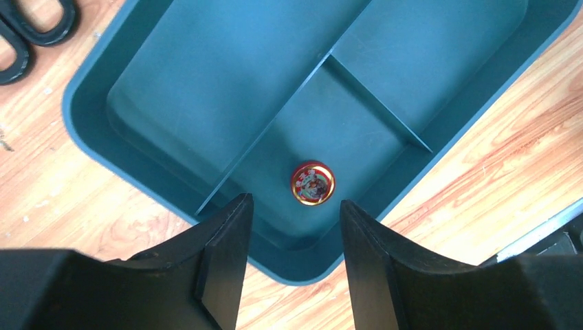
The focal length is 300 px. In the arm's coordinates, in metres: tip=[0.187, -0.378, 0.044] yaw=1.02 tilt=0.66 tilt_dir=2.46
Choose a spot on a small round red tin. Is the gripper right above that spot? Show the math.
Small round red tin: pixel (312, 178)
Spot straight below the gripper: (292, 192)
Offset right in the image ≈ 0.011 m
Offset up in the image ≈ 0.008 m
Image right, in the arm's axes = (cos(yaw), sin(yaw)) = (cos(1.02), sin(1.02)) = (0.523, 0.852)
Image up, in the arm's axes = (-sin(yaw), cos(yaw)) = (-0.852, 0.523)
Move = offset right * image right + offset up * image up = 0.011 * (0.523, 0.852) + 0.008 * (-0.852, 0.523) = (-0.001, 0.014) m
New position = tip + move = (0.187, -0.378) + (-0.001, 0.014) = (0.186, -0.364) m
Length of the move = sqrt((-0.001)^2 + 0.014^2) = 0.014 m
Lined up (within 0.02 m)? 0.014 < 0.02, so yes
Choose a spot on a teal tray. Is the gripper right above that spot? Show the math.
Teal tray: pixel (225, 89)
Spot straight below the gripper: (292, 192)
Offset right in the image ≈ -0.036 m
Offset up in the image ≈ 0.057 m
Image right, in the arm's axes = (cos(yaw), sin(yaw)) = (cos(1.02), sin(1.02)) = (0.523, 0.852)
Image up, in the arm's axes = (-sin(yaw), cos(yaw)) = (-0.852, 0.523)
Move = offset right * image right + offset up * image up = -0.036 * (0.523, 0.852) + 0.057 * (-0.852, 0.523) = (-0.067, -0.001) m
New position = tip + move = (0.187, -0.378) + (-0.067, -0.001) = (0.120, -0.379) m
Length of the move = sqrt((-0.067)^2 + (-0.001)^2) = 0.067 m
Lined up (within 0.02 m)? 0.067 >= 0.02, so no
